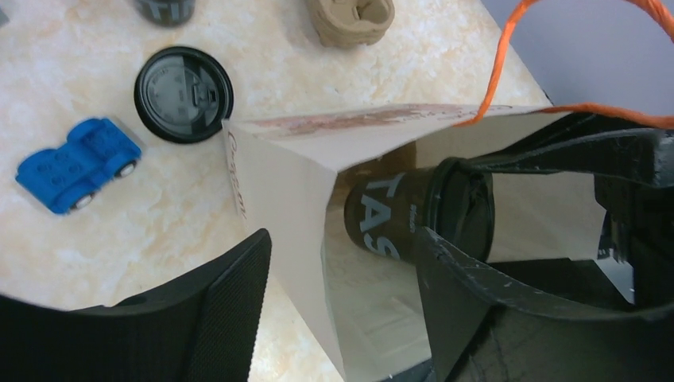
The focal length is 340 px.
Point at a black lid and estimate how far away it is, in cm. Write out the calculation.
Location: (183, 93)
Edges: (183, 47), (183, 142)
Span in pixels = 142 - 47 = 95 px
Real span ~ 9.8 cm
Distance = focal length * real span / span in pixels = 340 * 9.8 / 95 = 35.1 cm
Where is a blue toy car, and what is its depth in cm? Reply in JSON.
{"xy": [63, 173], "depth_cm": 31.0}
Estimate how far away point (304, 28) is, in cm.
48.0
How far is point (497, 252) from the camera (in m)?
0.261
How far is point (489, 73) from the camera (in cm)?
60.7
